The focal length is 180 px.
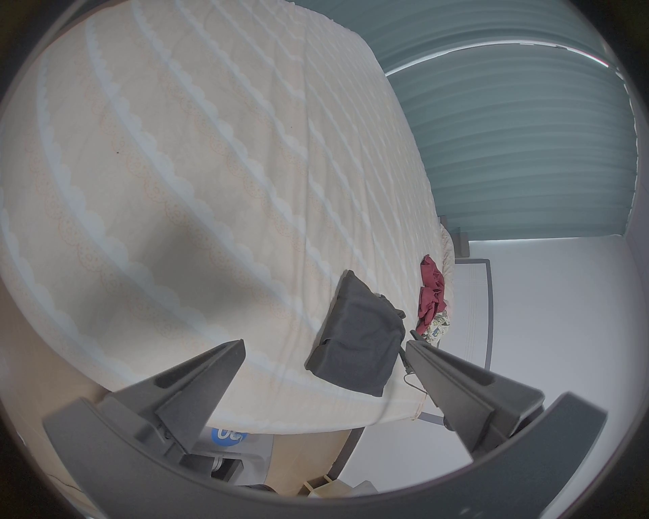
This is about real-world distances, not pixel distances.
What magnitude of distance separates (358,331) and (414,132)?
159.6 cm

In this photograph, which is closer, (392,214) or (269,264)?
(269,264)

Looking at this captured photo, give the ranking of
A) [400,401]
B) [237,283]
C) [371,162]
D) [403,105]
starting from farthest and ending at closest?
1. [403,105]
2. [400,401]
3. [371,162]
4. [237,283]

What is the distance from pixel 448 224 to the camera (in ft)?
5.574

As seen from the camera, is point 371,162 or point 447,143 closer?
point 371,162

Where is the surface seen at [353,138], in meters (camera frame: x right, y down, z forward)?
(0.066, -0.267, 0.336)

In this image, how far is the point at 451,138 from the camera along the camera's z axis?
1.015m

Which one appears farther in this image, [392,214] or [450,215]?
[450,215]

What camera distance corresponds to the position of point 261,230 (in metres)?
0.184

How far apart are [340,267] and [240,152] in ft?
0.702

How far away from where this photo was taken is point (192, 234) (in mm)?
132

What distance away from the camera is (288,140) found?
208mm

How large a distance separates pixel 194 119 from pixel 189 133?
20 mm

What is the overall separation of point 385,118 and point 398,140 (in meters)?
0.119

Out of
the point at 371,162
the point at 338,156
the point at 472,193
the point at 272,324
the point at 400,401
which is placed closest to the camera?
the point at 272,324

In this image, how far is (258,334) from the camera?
0.174 m

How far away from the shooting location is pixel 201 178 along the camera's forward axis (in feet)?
0.445

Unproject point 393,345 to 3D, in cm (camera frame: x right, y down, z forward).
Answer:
(17.5, 21.5, 39.3)

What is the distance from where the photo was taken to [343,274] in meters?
0.288

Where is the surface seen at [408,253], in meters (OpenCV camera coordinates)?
(0.299, -0.019, 0.578)

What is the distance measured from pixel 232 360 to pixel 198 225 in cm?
12.0

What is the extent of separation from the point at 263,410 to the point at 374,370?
0.800 ft

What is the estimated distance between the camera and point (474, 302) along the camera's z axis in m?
1.197
